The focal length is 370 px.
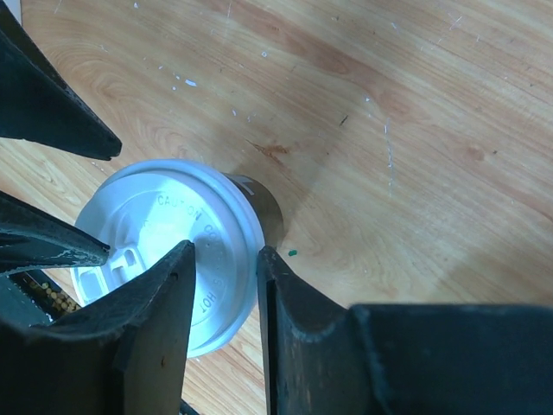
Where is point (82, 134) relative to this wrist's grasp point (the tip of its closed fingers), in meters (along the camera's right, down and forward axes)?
(-0.070, -0.051, 0.016)

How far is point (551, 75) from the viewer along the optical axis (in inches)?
7.56

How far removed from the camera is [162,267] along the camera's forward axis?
0.11 meters

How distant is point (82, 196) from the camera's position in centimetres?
28.8

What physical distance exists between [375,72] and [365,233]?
0.09 metres

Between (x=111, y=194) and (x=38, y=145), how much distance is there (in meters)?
0.20

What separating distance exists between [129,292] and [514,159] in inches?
7.85

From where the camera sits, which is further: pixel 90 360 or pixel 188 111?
pixel 188 111

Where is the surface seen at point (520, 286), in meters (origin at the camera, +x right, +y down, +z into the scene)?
(0.129, 0.042, 0.209)

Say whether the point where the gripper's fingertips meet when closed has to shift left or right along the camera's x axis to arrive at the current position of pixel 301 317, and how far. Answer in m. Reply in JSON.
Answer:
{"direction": "right", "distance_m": 0.025}

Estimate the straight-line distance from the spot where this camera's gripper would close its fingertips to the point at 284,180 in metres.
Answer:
0.10

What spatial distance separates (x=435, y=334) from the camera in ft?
0.11

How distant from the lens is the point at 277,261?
121 millimetres

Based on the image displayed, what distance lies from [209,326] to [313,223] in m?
0.11

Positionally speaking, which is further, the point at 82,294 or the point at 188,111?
the point at 188,111

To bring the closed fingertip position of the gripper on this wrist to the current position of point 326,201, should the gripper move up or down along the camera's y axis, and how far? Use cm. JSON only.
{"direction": "up", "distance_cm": 2.1}

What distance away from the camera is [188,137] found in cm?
25.2

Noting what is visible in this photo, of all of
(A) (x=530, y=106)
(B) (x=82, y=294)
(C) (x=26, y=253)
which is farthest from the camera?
(A) (x=530, y=106)

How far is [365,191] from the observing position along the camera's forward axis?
225 mm

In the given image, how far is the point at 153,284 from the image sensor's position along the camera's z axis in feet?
0.32

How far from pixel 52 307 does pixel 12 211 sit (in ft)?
0.89

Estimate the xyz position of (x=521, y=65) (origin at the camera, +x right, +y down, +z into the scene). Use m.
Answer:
(0.121, -0.071, 0.195)

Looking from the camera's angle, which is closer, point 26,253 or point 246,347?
point 26,253

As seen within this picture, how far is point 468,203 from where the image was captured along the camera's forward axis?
210 millimetres

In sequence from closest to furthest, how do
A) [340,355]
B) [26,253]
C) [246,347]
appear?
[340,355] < [26,253] < [246,347]

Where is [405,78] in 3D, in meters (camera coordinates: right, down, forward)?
(0.070, -0.071, 0.210)
